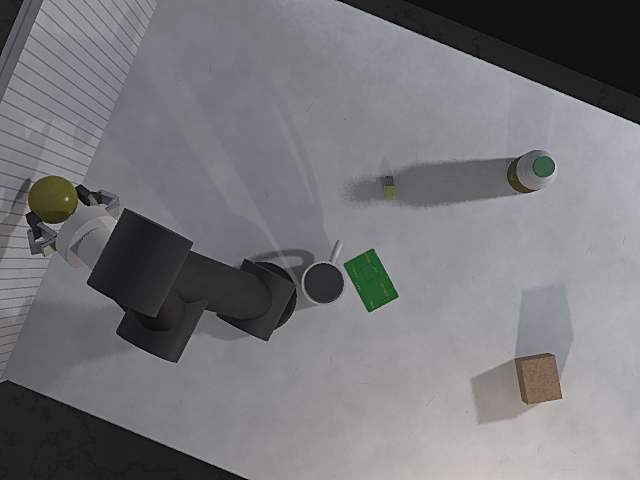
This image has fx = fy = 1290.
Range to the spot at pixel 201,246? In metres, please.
2.00 m
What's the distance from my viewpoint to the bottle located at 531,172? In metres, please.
1.85 m
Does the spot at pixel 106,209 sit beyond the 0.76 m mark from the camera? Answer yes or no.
yes
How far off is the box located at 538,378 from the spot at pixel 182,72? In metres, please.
0.72 m
